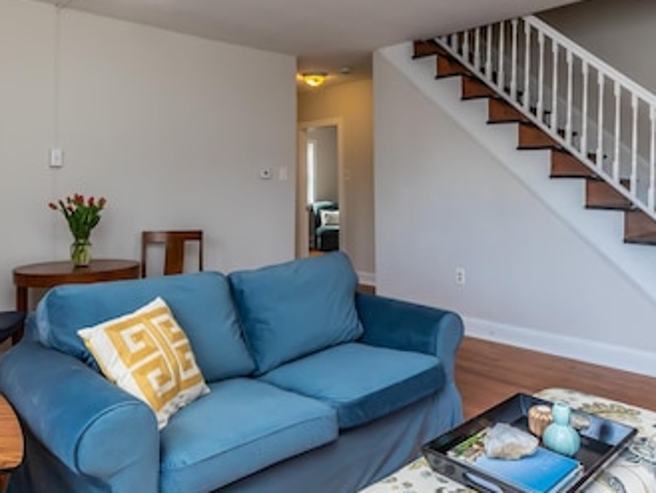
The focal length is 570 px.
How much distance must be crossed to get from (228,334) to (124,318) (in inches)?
18.0

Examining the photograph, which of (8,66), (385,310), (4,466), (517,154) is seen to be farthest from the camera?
(517,154)

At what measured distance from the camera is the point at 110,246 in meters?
4.02

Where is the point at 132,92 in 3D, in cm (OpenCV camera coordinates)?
(-139, -111, 404)

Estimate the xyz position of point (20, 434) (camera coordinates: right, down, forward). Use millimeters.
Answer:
(-785, 474, 1519)

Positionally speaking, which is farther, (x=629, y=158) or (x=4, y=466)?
(x=629, y=158)

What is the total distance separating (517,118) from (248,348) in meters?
2.82

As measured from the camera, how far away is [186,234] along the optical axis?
13.3 feet

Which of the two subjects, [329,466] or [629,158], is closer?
[329,466]

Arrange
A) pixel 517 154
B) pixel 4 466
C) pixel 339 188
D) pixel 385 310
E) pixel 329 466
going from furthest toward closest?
pixel 339 188 → pixel 517 154 → pixel 385 310 → pixel 329 466 → pixel 4 466

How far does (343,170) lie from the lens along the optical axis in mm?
6795

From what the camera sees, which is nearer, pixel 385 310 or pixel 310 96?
pixel 385 310

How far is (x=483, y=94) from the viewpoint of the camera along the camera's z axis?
4285 mm

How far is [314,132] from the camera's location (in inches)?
369

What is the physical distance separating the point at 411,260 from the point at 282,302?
8.78 feet

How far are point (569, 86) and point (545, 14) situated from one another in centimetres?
136

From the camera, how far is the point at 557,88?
14.0 ft

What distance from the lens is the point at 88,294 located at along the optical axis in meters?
2.02

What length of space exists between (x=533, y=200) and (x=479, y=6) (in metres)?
1.40

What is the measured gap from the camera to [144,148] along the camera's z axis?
413 cm

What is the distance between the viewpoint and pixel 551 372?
3594mm

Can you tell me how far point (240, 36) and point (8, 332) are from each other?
8.81 feet

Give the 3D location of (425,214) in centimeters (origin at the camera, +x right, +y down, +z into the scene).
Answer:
(83, -28, 479)
